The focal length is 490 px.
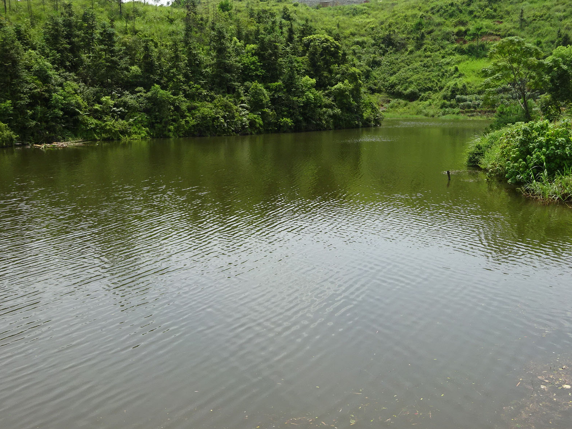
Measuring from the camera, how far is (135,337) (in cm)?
1020

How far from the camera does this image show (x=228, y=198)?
76.3 ft

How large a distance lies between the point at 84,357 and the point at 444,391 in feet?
21.2

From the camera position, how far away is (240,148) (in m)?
43.6

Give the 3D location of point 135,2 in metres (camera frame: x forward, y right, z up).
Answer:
(79.53, -23.25, 33.27)

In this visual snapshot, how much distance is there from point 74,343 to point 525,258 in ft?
39.1

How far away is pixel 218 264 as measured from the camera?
1440cm

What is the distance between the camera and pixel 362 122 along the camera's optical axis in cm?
6763

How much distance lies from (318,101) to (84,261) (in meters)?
51.5

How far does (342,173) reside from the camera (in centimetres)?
3006

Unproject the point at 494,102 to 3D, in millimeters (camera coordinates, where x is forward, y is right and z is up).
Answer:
(35843, 15831, 8543)

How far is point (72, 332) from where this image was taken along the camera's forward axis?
10485 millimetres

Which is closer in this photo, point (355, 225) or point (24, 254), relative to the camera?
point (24, 254)

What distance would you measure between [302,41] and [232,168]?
41.7 metres

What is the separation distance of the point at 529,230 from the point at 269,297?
34.4ft

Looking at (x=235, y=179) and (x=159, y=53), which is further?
(x=159, y=53)

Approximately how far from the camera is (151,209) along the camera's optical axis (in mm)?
20923

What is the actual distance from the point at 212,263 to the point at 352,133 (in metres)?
46.5

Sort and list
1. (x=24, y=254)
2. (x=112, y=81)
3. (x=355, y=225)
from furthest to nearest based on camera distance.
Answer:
(x=112, y=81), (x=355, y=225), (x=24, y=254)

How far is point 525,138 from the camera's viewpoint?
73.8ft

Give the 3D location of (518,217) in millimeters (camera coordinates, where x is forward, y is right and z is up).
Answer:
(18623, 9200, -121)

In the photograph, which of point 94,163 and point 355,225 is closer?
point 355,225

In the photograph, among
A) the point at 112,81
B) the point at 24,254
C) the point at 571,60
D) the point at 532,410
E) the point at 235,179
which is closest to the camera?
the point at 532,410
